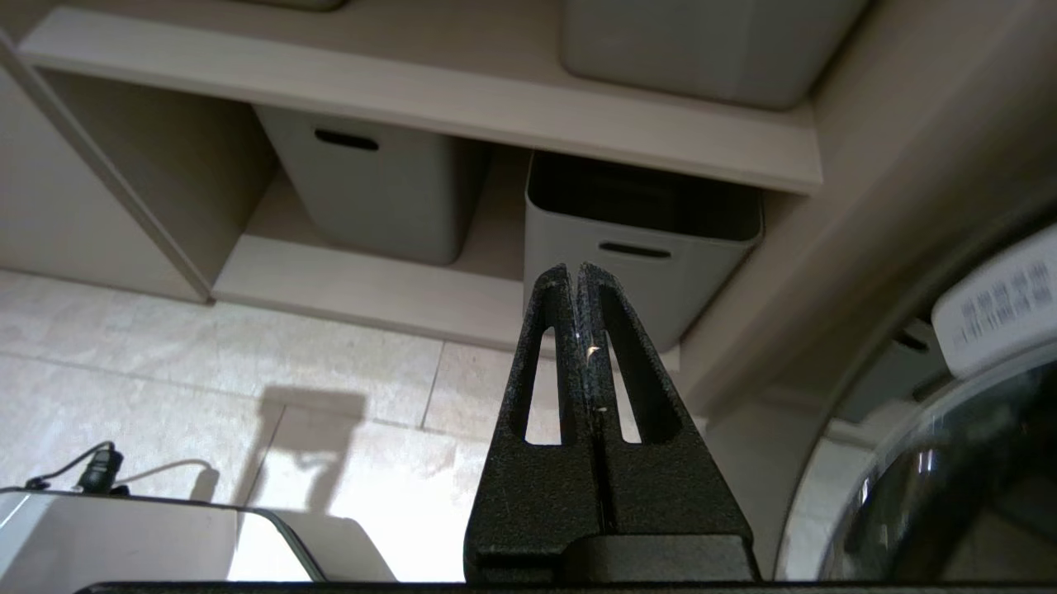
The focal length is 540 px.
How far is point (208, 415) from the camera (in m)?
0.76
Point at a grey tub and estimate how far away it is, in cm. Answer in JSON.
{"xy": [639, 239], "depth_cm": 56.7}
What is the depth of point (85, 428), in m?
0.73
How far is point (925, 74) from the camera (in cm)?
35.4
